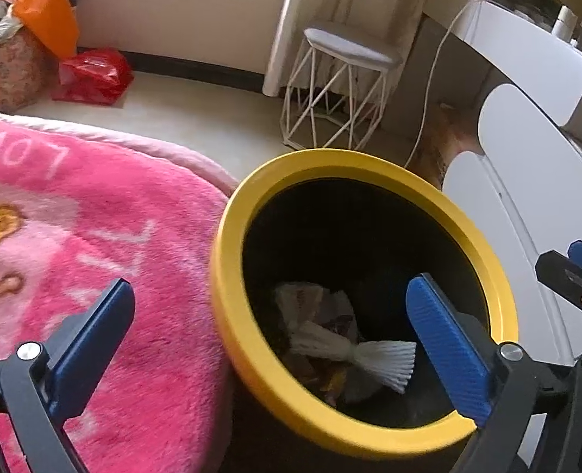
(1) Which lies at a shorter distance from the camera: point column 482, row 304 or point column 152, row 393?
Solution: point column 152, row 393
(2) 9.1 inches — is point column 345, row 277 closer than that to the camera?
Solution: no
(3) Which is nearer to the camera, would you say: point column 378, row 380 or point column 156, row 381?
Solution: point column 156, row 381
(4) How far does point column 26, row 57 lie from the point of view of this shot? [inches]
Solution: 33.8
(5) Tell me the distance from the camera to point column 263, row 398. [inches]
Solution: 6.5
(6) Checking: how far is point column 156, row 381 from point column 26, row 57? [inches]
Solution: 55.0
